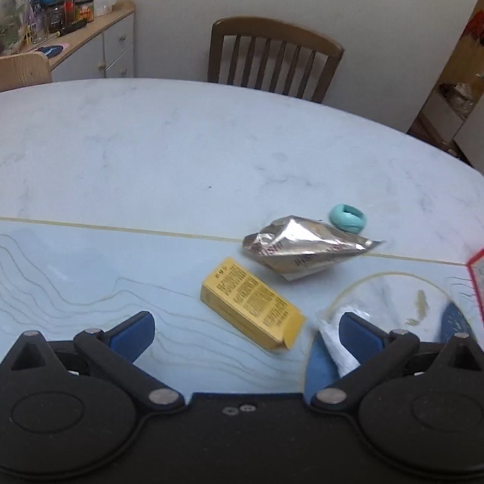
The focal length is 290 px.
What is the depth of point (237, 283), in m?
0.207
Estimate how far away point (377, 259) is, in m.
0.287
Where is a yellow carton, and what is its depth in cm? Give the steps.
Location: (232, 291)
Endpoints: (209, 274), (295, 339)
Size in pixels = sqrt((295 - 209)^2 + (339 - 274)^2) = 108 px
Physical size: about 7.8 cm
Depth = focal length * physical size / size in pixels = 290 * 7.8 / 108 = 20.9 cm
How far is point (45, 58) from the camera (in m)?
0.339
